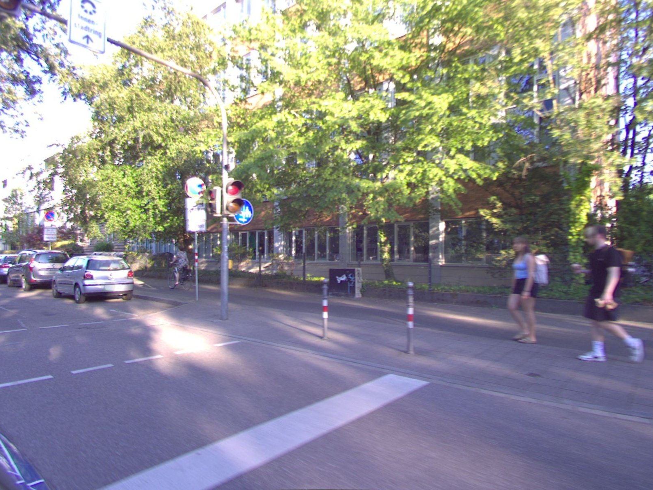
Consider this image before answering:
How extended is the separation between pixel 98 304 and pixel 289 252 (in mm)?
11304

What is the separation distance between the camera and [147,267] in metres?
25.5

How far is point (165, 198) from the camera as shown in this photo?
1939 centimetres

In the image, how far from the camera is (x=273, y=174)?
12.2 metres

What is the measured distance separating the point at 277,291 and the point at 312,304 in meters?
2.26

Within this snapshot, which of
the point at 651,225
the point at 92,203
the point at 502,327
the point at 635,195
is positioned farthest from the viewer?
the point at 92,203

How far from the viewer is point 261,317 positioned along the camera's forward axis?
11.0m

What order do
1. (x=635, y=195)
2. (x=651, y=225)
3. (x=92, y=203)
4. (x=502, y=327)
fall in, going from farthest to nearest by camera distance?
(x=92, y=203) → (x=635, y=195) → (x=651, y=225) → (x=502, y=327)

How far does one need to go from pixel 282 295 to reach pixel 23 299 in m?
10.8

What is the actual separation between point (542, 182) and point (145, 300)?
14550mm

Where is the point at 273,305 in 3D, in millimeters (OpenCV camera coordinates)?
(-1800, 2001, 13795)

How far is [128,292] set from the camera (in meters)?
13.1

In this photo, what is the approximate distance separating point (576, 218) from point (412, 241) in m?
7.45

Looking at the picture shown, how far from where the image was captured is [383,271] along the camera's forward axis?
17.6 meters

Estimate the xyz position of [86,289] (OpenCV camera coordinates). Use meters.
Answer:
(-7.31, 1.32, 12.38)

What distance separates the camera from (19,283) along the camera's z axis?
16.7m

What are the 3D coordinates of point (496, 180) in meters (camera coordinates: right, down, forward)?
(4.27, -1.58, 10.25)

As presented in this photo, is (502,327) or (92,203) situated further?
(92,203)

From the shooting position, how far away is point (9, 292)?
18.4 metres

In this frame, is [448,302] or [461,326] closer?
[461,326]

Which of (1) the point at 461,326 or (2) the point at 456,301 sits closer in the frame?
(1) the point at 461,326

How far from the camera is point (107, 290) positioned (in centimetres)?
1271

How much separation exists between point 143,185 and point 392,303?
13.0m
